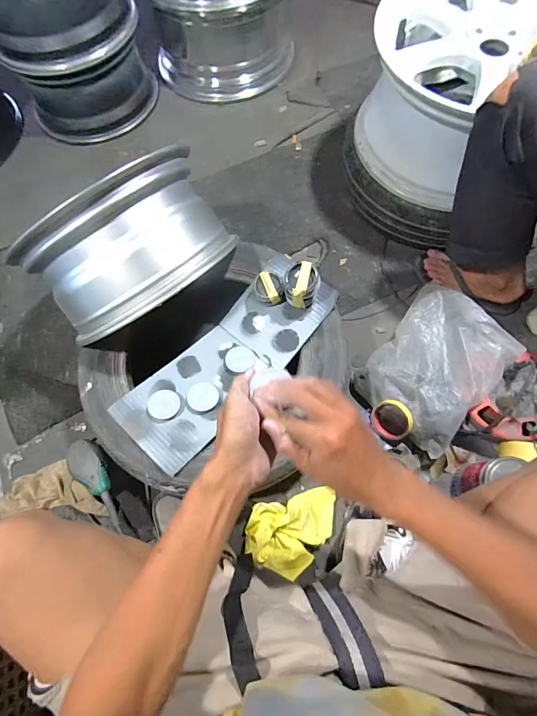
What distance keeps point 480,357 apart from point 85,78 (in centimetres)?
135.6

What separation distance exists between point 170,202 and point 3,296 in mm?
638

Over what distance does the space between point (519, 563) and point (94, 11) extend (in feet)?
4.812

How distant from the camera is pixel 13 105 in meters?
1.227

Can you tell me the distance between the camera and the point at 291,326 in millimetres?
714

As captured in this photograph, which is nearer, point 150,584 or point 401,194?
point 150,584

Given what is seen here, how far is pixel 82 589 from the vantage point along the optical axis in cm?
33.3

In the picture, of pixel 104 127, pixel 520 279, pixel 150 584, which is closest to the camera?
pixel 150 584

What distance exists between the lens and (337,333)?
2.303ft

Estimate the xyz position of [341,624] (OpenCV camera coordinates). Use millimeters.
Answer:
(75, 276, 342)

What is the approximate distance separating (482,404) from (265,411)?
1.883 ft

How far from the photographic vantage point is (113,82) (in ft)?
3.741

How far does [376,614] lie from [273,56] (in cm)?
153.5

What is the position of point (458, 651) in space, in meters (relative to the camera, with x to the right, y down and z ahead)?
(0.193, 0.300, 0.339)

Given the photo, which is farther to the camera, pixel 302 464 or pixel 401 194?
pixel 401 194

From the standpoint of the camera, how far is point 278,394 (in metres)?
0.356

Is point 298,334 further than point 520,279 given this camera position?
No

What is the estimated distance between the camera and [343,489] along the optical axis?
0.336 m

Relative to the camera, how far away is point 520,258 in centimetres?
74.7

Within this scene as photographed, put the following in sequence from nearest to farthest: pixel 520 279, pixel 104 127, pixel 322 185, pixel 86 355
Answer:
pixel 86 355
pixel 520 279
pixel 322 185
pixel 104 127

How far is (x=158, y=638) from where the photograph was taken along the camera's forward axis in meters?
0.282

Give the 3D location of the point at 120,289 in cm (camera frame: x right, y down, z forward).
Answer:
(-27.4, -12.3, 65.5)

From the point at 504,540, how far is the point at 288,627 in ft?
0.746
